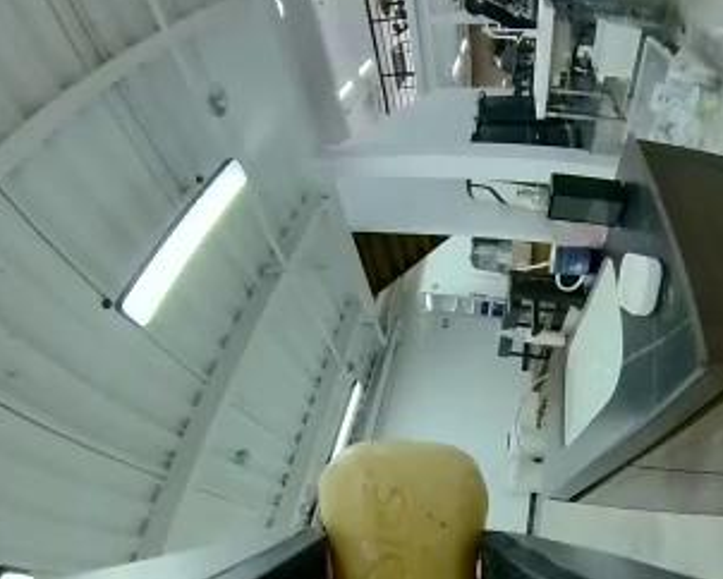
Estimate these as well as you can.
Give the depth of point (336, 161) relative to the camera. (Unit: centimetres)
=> Estimated at 321.6 cm.
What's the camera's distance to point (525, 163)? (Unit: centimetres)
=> Estimated at 264.2 cm.
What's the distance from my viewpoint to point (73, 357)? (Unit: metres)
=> Point (73, 357) sits about 1.558 m away.
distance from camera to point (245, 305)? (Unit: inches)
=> Its depth is about 114.0 in.
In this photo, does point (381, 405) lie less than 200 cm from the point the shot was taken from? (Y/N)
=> N
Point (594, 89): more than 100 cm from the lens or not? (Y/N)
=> Y
